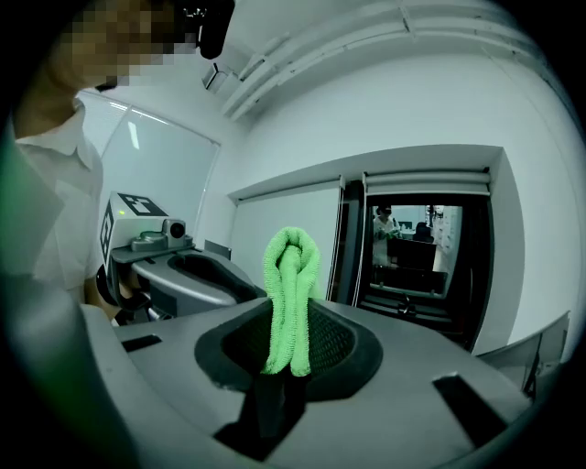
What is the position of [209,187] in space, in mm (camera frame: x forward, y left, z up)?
(1378, 945, 511)

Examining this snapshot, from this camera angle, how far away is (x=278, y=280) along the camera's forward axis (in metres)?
0.101

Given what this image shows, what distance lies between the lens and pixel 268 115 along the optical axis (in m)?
1.405

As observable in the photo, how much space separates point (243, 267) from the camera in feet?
4.237

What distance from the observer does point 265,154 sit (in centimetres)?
117.0

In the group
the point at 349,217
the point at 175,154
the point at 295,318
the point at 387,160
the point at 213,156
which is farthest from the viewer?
the point at 213,156

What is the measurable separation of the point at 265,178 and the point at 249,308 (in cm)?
110.3

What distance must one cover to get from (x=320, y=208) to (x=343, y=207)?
0.483ft

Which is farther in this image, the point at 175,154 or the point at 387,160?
the point at 175,154

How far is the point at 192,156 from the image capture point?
120.3cm

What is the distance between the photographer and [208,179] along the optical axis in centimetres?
136.2

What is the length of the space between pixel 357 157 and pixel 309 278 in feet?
2.385

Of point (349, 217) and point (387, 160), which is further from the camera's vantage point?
point (349, 217)

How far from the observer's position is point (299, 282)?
0.334 ft

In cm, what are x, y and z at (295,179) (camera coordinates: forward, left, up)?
(97.4, -1.4, 38.5)

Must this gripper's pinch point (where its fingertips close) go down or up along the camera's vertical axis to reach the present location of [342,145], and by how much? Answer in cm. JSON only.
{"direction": "up", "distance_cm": 53.3}

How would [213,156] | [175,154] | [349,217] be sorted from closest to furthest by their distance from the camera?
[349,217], [175,154], [213,156]

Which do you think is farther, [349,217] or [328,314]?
[349,217]

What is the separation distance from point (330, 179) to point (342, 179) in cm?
8.4

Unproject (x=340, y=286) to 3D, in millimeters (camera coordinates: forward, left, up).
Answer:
(785, -283, -324)

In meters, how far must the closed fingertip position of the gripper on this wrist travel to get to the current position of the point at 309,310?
0.022

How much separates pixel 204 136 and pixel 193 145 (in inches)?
6.85

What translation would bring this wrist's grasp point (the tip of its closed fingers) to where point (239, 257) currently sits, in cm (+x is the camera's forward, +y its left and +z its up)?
(125.3, 54.8, -20.5)

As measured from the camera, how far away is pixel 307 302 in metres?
0.097

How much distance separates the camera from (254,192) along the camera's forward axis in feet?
4.405

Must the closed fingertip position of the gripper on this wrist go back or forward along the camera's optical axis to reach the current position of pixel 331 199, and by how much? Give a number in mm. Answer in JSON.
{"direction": "forward", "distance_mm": 728}

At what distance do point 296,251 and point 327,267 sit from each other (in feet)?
2.361
